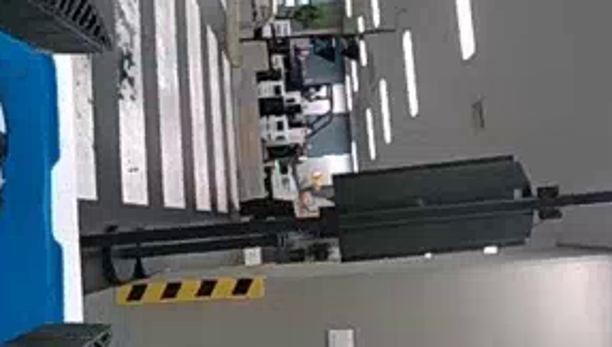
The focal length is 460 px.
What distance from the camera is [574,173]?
116.67 inches

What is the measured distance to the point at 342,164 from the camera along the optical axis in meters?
8.86

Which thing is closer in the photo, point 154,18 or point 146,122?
point 146,122

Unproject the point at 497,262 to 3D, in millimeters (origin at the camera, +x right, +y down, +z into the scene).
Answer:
(991, 466, 2436)

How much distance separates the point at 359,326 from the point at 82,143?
1648 millimetres

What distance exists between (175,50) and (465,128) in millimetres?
2975

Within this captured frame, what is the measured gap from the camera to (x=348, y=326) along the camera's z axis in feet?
7.74

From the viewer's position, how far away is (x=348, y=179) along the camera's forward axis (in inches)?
70.95

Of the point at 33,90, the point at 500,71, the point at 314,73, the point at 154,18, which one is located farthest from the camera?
the point at 314,73

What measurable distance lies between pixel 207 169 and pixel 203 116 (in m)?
0.57

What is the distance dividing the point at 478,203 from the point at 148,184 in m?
2.17

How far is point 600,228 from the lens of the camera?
2.71 meters

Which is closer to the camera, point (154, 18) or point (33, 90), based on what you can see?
point (33, 90)

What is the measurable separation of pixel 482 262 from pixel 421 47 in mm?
4539

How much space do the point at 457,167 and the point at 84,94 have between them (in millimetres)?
1780

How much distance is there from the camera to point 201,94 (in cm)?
478.6

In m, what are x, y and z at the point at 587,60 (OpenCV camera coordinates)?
(1.628, -0.655, 2.772)

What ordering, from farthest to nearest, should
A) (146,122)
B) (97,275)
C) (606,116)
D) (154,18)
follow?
(154,18)
(146,122)
(606,116)
(97,275)

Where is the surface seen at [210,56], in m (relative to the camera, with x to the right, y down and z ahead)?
(-1.142, -1.388, 5.466)

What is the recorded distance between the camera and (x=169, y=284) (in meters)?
2.42

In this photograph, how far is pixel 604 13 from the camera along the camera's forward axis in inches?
102.73

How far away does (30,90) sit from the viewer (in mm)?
458

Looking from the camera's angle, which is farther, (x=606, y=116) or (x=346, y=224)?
(x=606, y=116)
